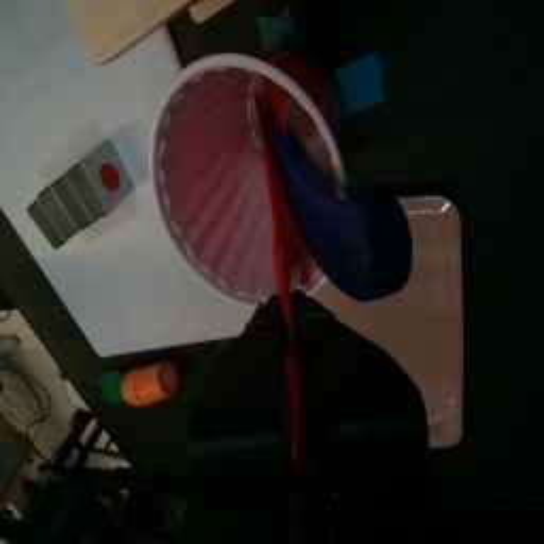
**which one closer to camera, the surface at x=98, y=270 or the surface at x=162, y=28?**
surface at x=162, y=28

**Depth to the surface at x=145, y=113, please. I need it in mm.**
277

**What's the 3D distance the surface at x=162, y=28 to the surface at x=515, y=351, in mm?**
347

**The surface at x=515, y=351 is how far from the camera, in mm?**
284

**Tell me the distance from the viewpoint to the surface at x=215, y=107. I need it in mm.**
198

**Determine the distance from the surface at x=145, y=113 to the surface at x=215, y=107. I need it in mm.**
111

